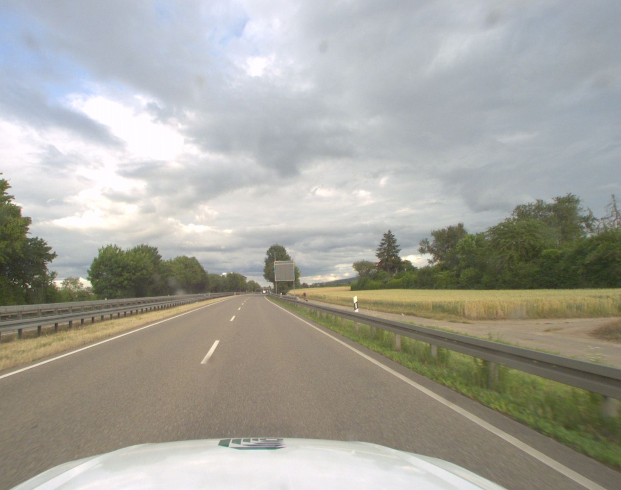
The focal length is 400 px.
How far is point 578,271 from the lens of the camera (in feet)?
160

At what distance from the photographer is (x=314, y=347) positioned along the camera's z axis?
403 inches

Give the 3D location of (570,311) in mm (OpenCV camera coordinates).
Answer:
(13722, 3724, 24020)

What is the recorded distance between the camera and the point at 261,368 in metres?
7.33

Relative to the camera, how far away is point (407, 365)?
8.05 metres

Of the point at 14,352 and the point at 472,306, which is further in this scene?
the point at 472,306

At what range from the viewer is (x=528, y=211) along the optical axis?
75.9 m

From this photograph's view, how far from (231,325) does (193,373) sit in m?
9.79

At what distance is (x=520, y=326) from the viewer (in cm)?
2083

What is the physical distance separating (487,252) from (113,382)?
251ft

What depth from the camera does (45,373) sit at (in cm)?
648

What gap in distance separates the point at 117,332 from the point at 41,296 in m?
27.8

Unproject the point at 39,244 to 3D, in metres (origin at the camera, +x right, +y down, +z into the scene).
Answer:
(-23.31, -0.14, 30.80)

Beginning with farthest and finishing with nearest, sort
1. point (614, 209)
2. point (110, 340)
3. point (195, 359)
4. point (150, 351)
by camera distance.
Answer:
1. point (614, 209)
2. point (110, 340)
3. point (150, 351)
4. point (195, 359)

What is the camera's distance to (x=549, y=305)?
24.8 meters

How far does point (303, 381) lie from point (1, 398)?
4493 mm

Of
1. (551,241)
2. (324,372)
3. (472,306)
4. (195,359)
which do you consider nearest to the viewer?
(324,372)

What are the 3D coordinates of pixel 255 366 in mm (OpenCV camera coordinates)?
(-1131, 2362, 7574)

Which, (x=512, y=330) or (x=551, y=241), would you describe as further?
(x=551, y=241)

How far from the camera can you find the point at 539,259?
60.8 meters

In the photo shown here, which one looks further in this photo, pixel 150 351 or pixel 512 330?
pixel 512 330

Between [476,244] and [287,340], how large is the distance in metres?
76.4

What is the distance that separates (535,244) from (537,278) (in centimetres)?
979
